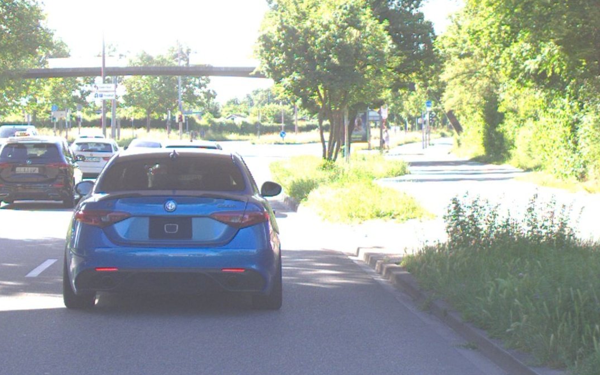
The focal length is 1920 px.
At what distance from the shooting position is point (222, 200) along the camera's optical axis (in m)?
15.5

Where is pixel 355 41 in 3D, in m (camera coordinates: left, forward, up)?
(-1.79, 61.79, 4.67)

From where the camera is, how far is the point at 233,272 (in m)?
15.3

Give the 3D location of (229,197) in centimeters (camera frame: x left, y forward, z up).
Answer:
(58, 1563, -8)

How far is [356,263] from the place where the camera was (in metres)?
23.3

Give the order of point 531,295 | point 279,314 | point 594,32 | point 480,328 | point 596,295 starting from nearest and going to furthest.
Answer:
point 596,295, point 531,295, point 480,328, point 279,314, point 594,32

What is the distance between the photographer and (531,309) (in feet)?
43.0

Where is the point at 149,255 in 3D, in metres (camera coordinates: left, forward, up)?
(1.20, 15.29, -0.54)

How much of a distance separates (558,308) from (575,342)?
1.30 feet

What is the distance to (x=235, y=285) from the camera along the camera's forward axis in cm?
1544

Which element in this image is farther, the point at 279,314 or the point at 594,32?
the point at 594,32

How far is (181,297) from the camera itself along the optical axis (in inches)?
607

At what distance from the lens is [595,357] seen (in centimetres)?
1159

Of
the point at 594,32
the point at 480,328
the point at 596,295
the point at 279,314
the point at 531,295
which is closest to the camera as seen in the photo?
the point at 596,295

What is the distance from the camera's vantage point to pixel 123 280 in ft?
50.3

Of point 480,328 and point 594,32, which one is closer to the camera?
point 480,328

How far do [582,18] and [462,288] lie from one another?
970 inches

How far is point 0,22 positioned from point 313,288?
35.3 m

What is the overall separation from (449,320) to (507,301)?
1841 millimetres

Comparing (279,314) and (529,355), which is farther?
(279,314)

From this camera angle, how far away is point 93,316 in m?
16.2

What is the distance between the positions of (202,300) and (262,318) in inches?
33.4

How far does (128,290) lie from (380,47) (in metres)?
48.1
